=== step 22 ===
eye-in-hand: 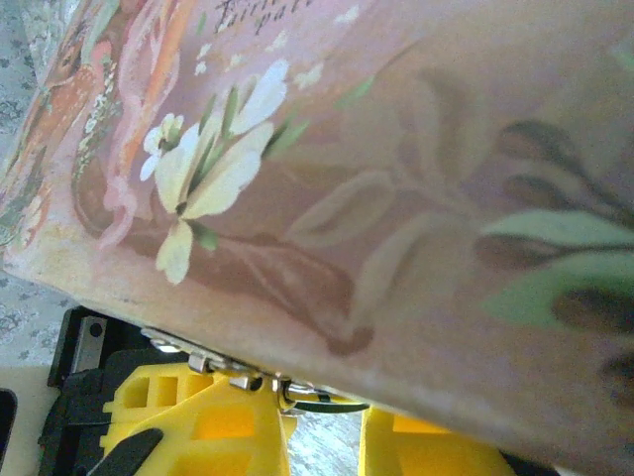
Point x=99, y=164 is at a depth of 12 centimetres.
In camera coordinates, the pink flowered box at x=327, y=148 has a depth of 7 centimetres.
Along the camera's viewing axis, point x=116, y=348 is 18 centimetres out.
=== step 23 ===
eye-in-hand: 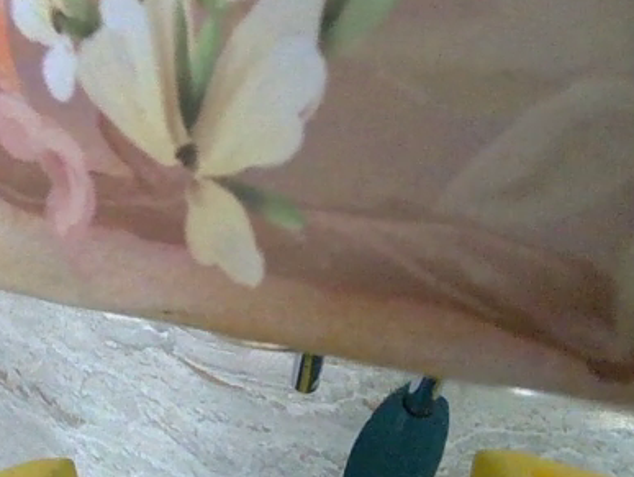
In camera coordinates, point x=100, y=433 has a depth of 24 centimetres.
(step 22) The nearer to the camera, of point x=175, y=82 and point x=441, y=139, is point x=441, y=139.
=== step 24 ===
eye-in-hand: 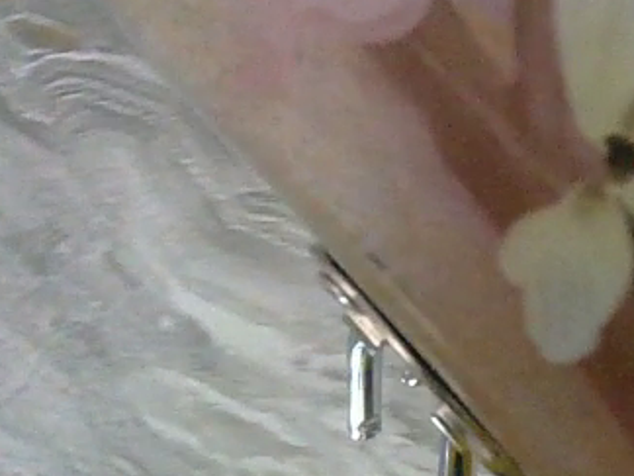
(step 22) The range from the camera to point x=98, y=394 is 14 centimetres.
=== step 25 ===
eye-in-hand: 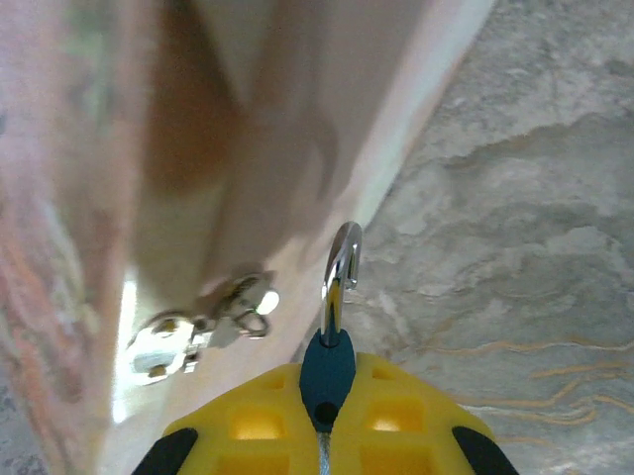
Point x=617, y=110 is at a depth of 8 centimetres.
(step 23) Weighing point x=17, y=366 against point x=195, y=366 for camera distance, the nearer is point x=195, y=366.
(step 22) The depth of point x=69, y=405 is 14 centimetres.
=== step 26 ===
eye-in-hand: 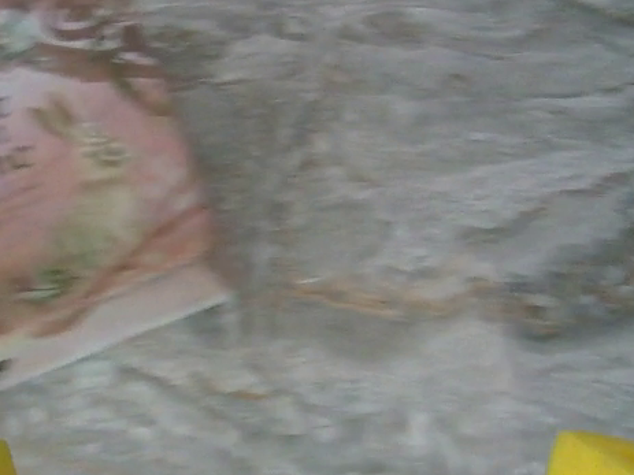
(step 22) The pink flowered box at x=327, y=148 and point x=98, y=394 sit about 13 centimetres from each other.
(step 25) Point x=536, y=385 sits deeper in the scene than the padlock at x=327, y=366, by 2 centimetres.
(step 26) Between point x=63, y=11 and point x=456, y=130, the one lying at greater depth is point x=456, y=130.
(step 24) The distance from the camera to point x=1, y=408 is 16 centimetres.
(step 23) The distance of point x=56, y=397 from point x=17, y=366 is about 3 centimetres.
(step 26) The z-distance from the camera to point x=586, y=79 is 32 centimetres.
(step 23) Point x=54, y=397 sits 25 centimetres from the camera.
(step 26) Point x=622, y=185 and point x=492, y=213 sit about 7 centimetres from each other.
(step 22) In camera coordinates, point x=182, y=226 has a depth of 9 centimetres.
